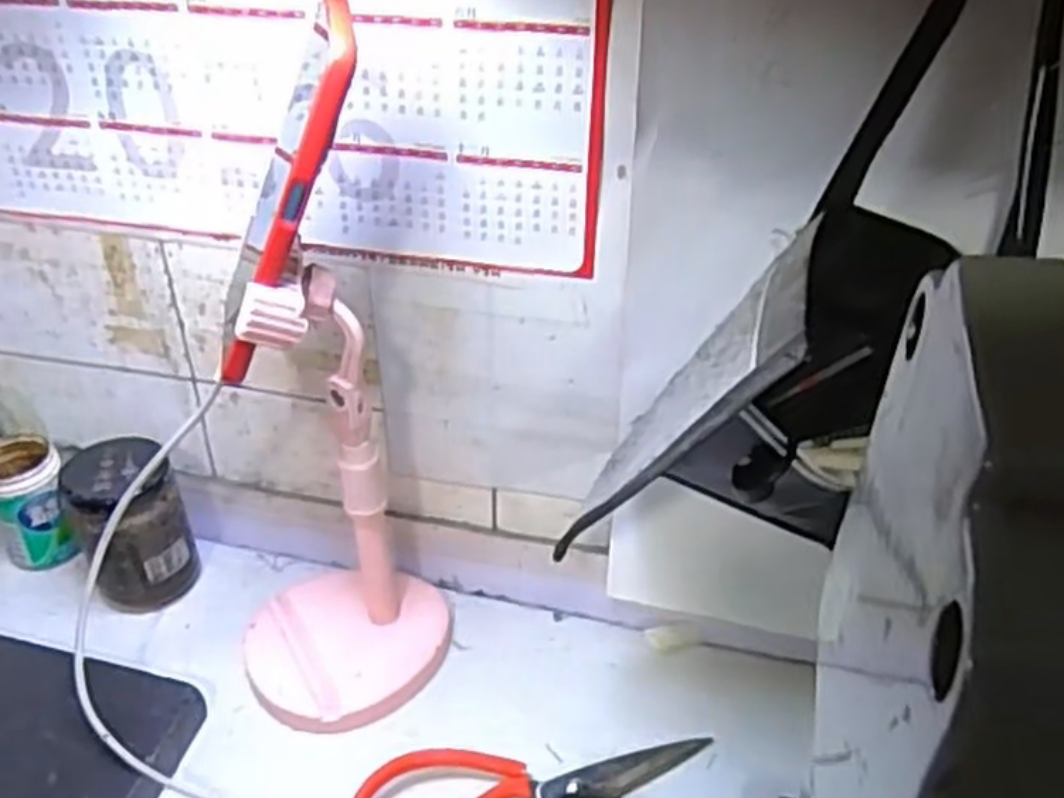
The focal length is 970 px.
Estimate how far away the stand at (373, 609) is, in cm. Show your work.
Edges: (335, 284), (268, 713)
True span ≈ 23.9 cm
Span in the image = sqrt((335 - 268)^2 + (713 - 284)^2) = 434 px
Distance from the camera = focal length * true span / span in the image = 970 * 23.9 / 434 = 53.4 cm
